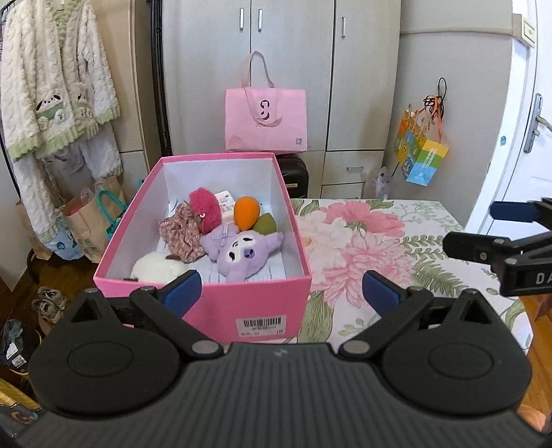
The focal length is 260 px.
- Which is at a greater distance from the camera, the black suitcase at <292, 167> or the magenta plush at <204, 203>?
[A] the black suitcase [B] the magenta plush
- [A]
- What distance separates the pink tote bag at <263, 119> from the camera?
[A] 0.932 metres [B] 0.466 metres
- [A]
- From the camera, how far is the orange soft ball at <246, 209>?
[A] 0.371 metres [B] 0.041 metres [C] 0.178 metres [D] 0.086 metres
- [A]
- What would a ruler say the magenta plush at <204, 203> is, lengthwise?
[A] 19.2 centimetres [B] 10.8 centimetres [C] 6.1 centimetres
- [C]
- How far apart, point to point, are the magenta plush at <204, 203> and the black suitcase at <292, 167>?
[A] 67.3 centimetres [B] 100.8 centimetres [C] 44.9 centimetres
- [A]
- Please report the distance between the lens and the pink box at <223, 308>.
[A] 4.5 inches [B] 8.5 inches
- [B]
